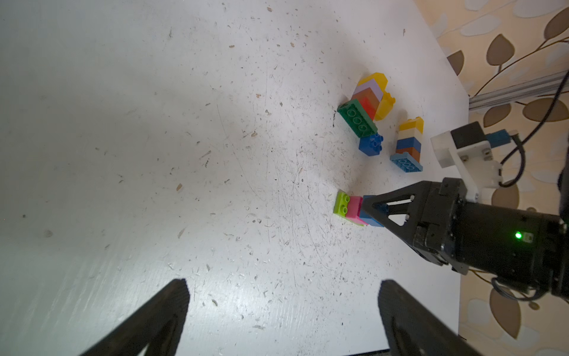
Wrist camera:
Prompt: is the loose blue brick seen at 370,144 left of the jaws
Response: No.

Prompt: How far forward along the approach axis does the loose blue brick seen at 370,144 sit relative to the gripper's fingertips?
Response: Around 24.3 centimeters.

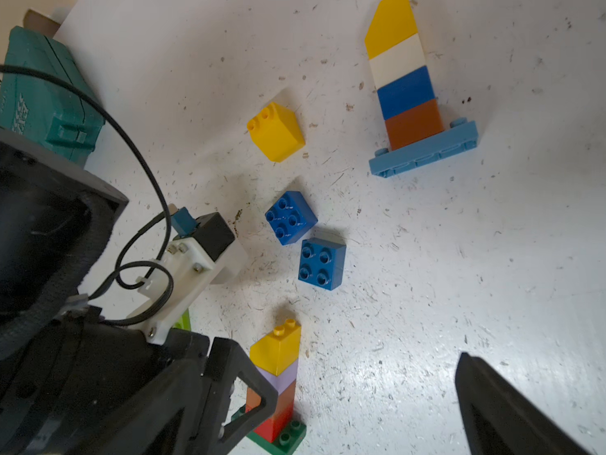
Prompt: is the loose yellow brick seen at 276,131 left of the jaws
Response: Yes.

Prompt: How far forward along the approach axis does the loose yellow brick seen at 276,131 sit relative to the gripper's fingertips?
Response: Around 16.9 centimeters.

